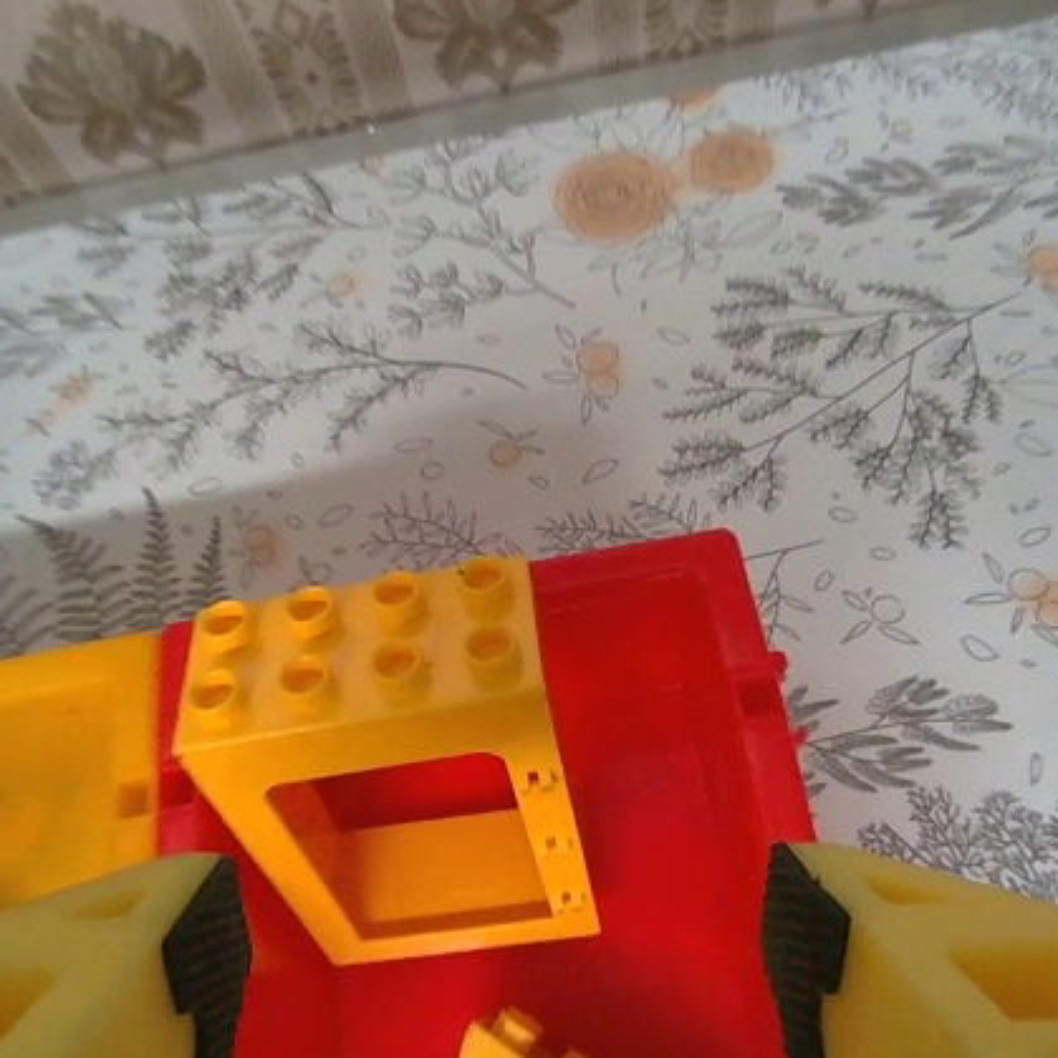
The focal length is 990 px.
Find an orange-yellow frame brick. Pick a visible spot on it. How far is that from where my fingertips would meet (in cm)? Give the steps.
Where the fingertips would meet: pixel (504, 895), depth ≈ 9.3 cm
Orange-yellow frame brick: pixel (382, 748), depth ≈ 16.9 cm
Ahead = object depth - fingertip depth = 16.9 - 9.3 = 7.6 cm
Right of the fingertips ≈ -2.0 cm
Down from the fingertips ≈ 0.4 cm
Total distance = sqrt(ahead^2 + right^2 + down^2) = sqrt(7.6^2 + (-2.0)^2 + 0.4^2) = 7.9 cm
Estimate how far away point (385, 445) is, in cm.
30.6
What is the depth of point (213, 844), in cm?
18.9
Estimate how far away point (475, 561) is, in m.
0.179
